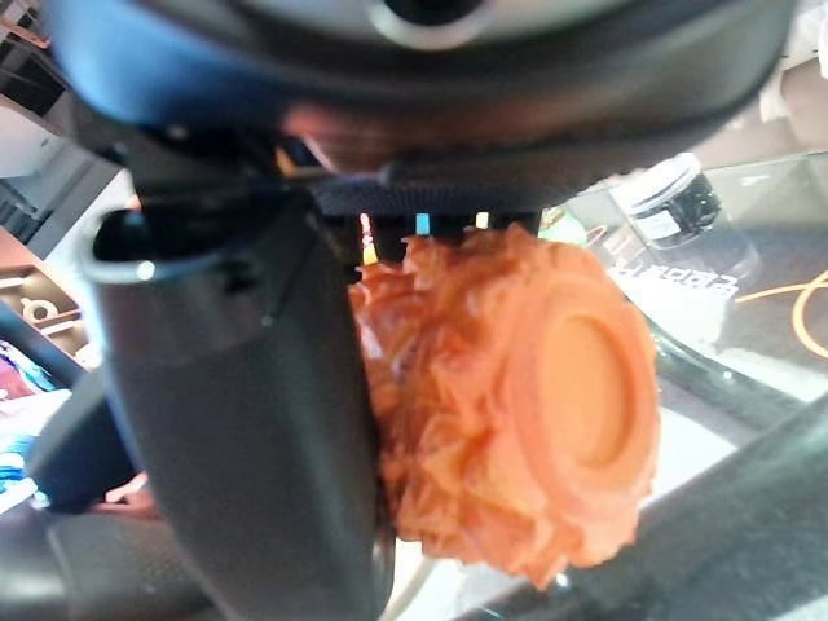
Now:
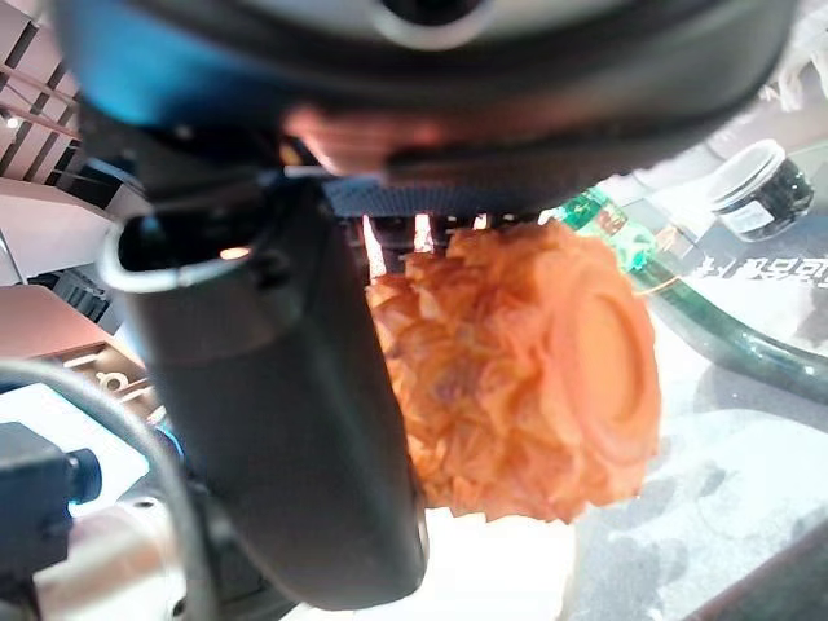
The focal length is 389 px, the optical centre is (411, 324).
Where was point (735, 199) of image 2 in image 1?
[649, 206]
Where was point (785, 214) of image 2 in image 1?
[691, 227]
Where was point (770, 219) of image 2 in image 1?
[677, 229]
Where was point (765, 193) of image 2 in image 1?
[676, 204]
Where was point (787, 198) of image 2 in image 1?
[694, 212]
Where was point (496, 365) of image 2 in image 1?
moved
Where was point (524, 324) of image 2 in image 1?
moved
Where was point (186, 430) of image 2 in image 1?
on the gripper
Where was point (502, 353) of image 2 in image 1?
moved
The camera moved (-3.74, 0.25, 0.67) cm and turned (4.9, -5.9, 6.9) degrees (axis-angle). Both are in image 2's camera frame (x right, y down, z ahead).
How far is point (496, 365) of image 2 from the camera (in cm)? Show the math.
In image 1: it moved, so can't triangulate
Depth ~ 8.1 cm
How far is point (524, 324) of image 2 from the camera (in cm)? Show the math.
In image 1: it moved, so can't triangulate
Depth ~ 7.9 cm
